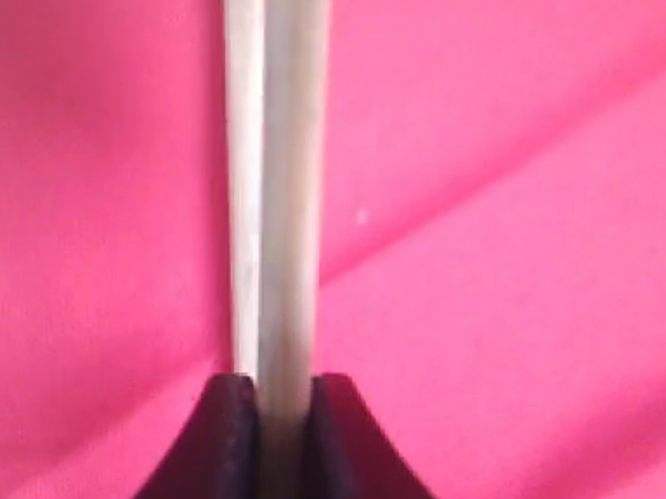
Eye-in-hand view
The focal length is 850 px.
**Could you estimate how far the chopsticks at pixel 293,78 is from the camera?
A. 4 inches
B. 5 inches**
A

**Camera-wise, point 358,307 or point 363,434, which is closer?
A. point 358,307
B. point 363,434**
B

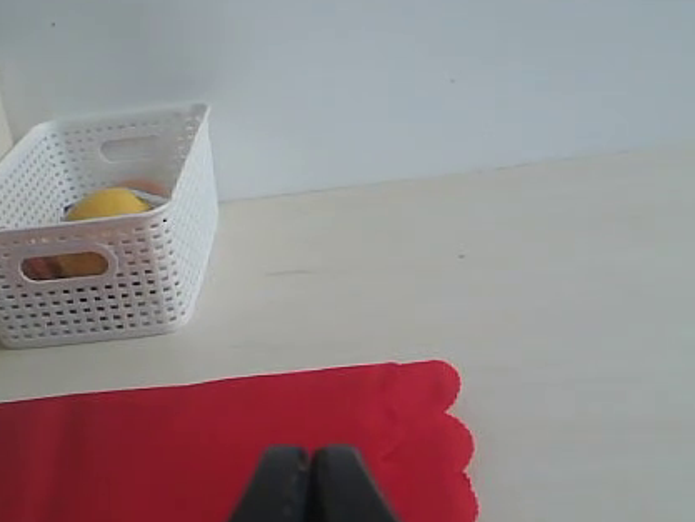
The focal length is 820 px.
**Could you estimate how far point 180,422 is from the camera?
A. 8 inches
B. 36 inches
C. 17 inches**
C

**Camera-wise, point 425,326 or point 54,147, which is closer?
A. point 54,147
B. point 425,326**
B

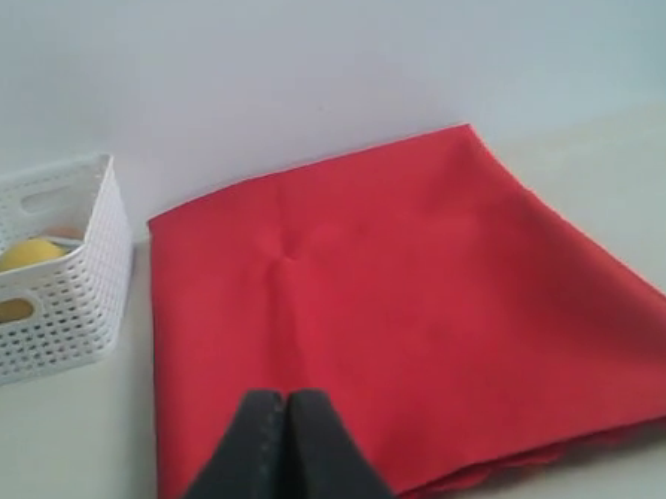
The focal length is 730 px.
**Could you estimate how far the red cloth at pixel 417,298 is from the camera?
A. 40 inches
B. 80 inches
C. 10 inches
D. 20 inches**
D

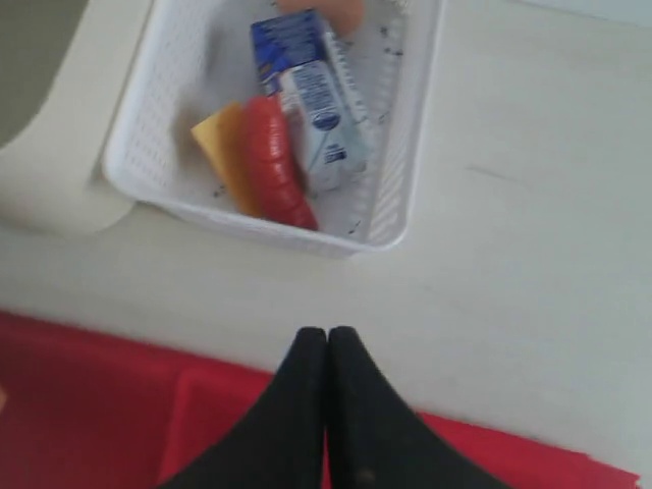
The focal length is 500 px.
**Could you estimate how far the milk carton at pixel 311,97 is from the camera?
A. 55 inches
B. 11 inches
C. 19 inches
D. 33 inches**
B

